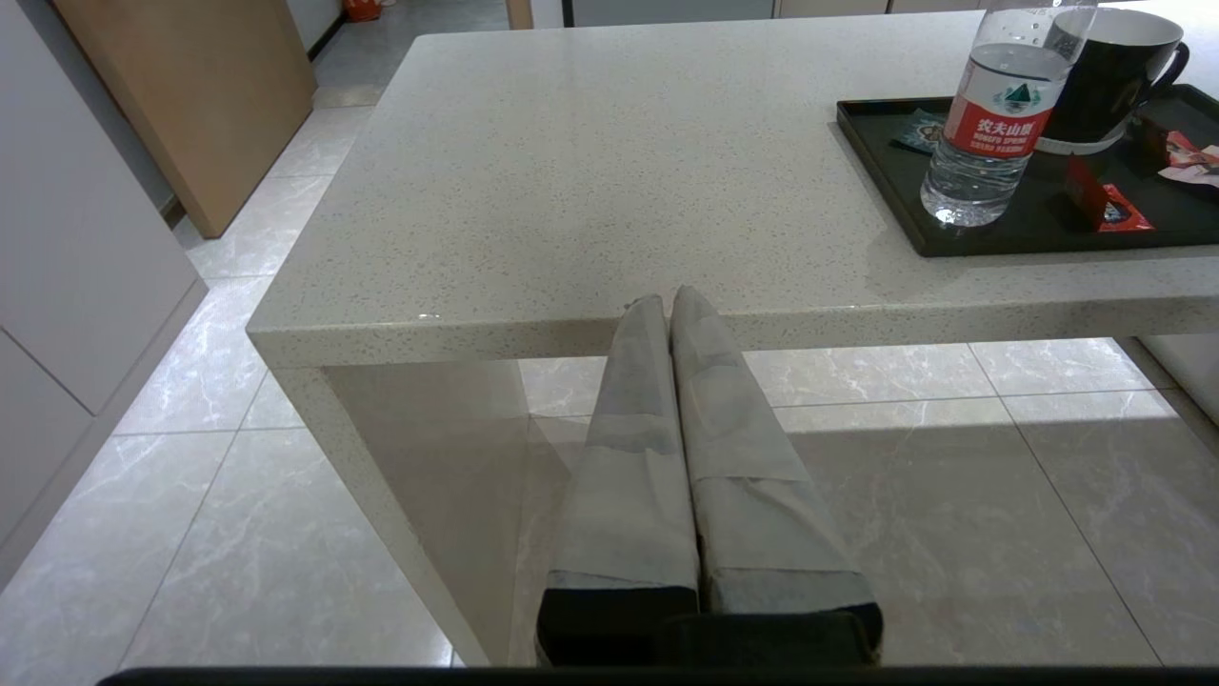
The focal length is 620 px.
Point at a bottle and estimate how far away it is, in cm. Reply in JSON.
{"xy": [1030, 39], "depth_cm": 39.1}
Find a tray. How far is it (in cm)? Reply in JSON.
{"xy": [1043, 225], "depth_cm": 48.7}
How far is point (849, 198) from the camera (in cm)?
53.2
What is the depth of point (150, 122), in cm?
176.3
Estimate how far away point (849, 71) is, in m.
0.719
